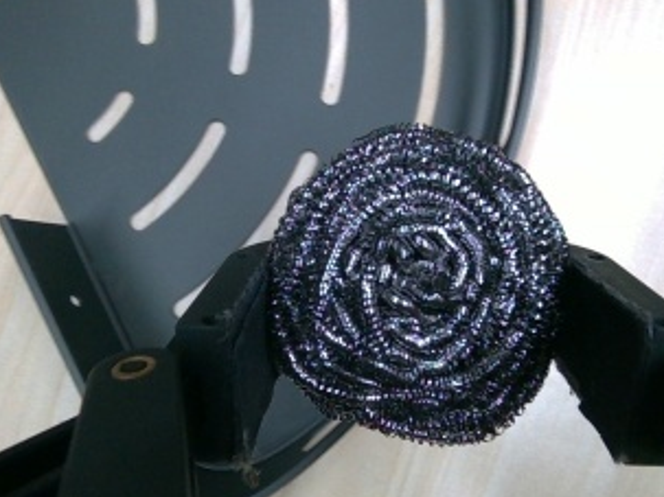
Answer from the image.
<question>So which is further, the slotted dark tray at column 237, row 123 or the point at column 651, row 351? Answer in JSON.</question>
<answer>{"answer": "slotted dark tray at column 237, row 123"}</answer>
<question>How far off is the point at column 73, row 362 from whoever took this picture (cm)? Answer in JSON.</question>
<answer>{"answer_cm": 16.6}</answer>
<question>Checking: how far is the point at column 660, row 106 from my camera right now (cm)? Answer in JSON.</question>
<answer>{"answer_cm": 18.7}</answer>
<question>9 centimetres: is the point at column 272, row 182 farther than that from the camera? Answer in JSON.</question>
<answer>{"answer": true}</answer>
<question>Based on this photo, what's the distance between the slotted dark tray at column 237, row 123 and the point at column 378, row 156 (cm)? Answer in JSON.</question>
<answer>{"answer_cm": 13.1}</answer>
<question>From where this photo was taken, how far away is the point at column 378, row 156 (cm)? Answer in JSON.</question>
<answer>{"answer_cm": 8.5}</answer>
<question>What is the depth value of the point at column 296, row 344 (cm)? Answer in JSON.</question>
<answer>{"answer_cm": 8.7}</answer>
